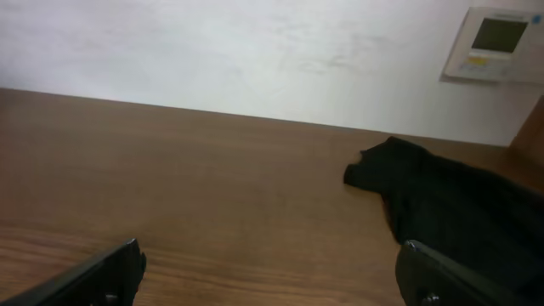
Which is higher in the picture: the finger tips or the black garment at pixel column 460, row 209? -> The black garment at pixel column 460, row 209 is higher in the picture.
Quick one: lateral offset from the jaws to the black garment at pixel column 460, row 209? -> 0.260 m right, roughly.
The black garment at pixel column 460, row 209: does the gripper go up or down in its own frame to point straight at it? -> Move the gripper down.
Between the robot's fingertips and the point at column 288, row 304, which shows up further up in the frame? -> The robot's fingertips are further up in the frame.
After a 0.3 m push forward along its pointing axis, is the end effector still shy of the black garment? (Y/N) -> N.
